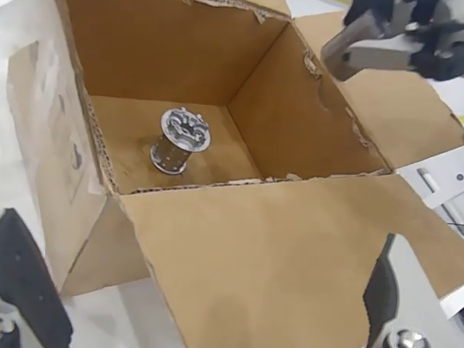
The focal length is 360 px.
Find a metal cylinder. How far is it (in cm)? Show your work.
Pixel: (185, 131)
Opposite edges: (170, 174), (191, 113)
Apparent size = √((191 − 170)² + (174 − 113)²) = 65 px
Physical size ≈ 7.2 cm
Depth = focal length × physical size ÷ apparent size = 360 × 7.2 ÷ 65 = 39.9 cm
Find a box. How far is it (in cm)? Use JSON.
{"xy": [158, 8], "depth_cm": 36.1}
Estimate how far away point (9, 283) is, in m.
0.084
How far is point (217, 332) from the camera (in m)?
0.157
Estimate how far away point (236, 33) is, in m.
0.426
